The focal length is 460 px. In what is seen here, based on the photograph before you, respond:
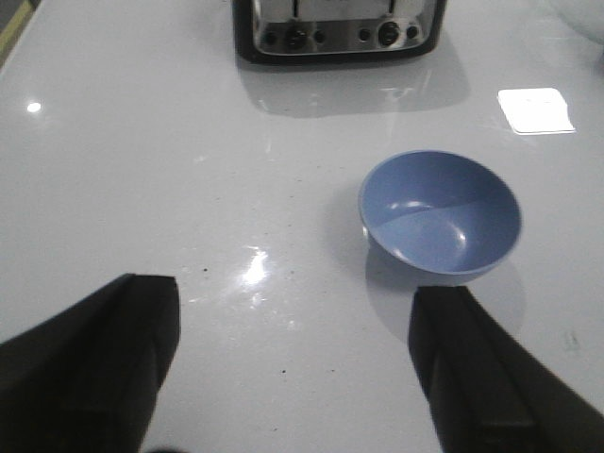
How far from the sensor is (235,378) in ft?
1.161

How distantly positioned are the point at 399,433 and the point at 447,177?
0.227 metres

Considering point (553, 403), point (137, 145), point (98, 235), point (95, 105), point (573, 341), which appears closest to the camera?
point (553, 403)

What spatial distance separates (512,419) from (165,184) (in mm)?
448

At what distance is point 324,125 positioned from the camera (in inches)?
21.09

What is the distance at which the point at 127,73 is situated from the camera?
1.974 feet

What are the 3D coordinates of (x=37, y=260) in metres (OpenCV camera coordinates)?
(-0.240, 0.049, 0.423)

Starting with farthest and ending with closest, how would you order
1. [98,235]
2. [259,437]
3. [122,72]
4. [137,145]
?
[122,72] > [137,145] > [98,235] > [259,437]

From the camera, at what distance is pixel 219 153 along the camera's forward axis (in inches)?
20.00

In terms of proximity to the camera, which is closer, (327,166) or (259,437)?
(259,437)

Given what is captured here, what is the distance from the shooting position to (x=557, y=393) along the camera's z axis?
0.075 meters

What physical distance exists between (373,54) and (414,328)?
53.1cm

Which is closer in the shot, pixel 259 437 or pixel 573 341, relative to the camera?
pixel 259 437

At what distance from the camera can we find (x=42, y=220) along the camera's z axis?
45.1 cm

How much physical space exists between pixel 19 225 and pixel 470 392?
1.565 feet

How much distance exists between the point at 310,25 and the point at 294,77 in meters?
0.065

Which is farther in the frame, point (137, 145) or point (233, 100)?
point (233, 100)

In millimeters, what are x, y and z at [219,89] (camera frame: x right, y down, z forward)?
(-104, -145, 580)

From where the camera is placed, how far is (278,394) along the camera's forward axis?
13.63 inches

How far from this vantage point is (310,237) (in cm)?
43.6

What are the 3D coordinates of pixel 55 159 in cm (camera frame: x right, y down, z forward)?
(-26.7, -4.9, 50.3)

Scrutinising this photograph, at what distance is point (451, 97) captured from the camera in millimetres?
566

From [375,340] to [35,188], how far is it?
14.54 inches
